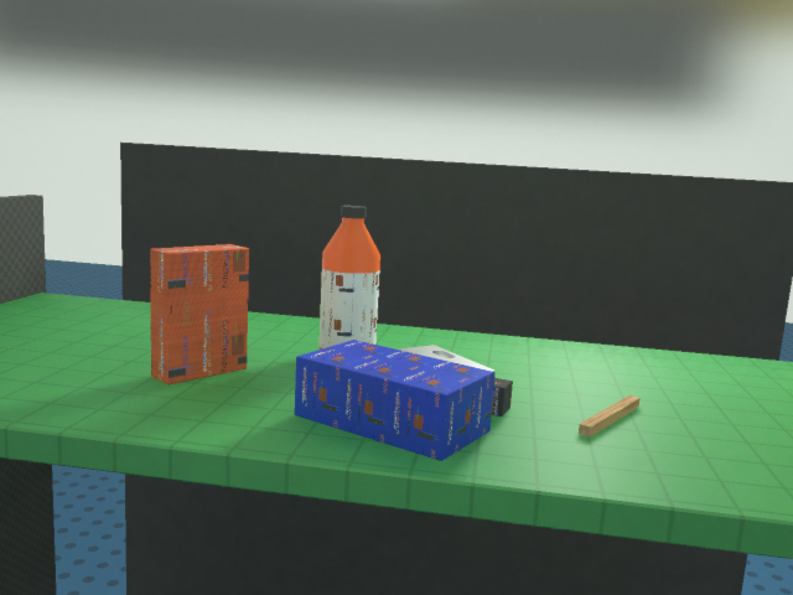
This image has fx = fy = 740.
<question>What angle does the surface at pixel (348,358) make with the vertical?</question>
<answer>90°</answer>
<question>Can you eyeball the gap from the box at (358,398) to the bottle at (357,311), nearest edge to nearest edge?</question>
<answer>104 mm</answer>
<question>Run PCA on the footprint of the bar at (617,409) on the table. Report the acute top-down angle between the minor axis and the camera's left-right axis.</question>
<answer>38°</answer>
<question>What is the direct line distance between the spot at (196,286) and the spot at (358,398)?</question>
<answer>234 mm</answer>
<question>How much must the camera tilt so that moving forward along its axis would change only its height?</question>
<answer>79°</answer>
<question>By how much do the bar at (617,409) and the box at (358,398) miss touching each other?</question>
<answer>85 mm</answer>
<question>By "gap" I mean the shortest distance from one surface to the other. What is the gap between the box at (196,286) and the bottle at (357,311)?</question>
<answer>97 mm</answer>
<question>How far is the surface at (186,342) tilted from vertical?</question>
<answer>0°</answer>
